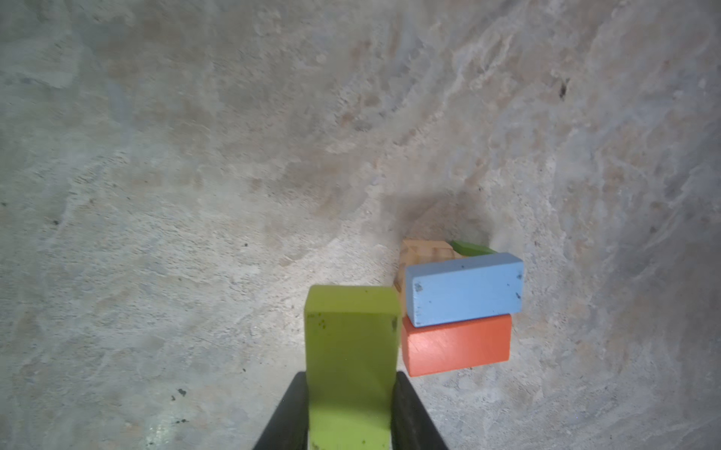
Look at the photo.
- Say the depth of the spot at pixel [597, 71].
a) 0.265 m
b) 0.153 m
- b) 0.153 m
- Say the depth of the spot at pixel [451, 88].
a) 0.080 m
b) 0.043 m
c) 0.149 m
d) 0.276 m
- c) 0.149 m
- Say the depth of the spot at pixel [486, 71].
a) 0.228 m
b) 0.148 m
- b) 0.148 m
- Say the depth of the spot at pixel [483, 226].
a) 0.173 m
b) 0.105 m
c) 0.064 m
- a) 0.173 m
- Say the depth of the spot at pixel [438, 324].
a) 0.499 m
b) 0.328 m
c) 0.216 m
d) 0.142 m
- d) 0.142 m
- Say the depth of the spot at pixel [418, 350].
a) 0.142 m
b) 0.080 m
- a) 0.142 m
